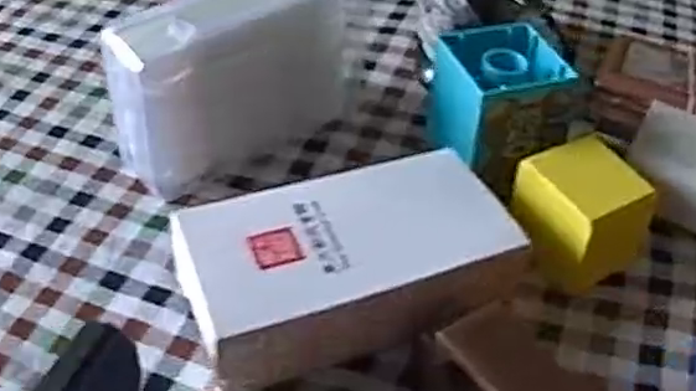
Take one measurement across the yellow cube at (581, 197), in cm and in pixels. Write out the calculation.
True span ≈ 3.9 cm
Edge pixels: (557, 145), (618, 273)
Span in the image = √((618 - 557)² + (273 - 145)²) = 142 px
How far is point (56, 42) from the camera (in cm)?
27.7
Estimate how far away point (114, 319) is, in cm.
17.8
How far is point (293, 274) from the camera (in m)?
0.164
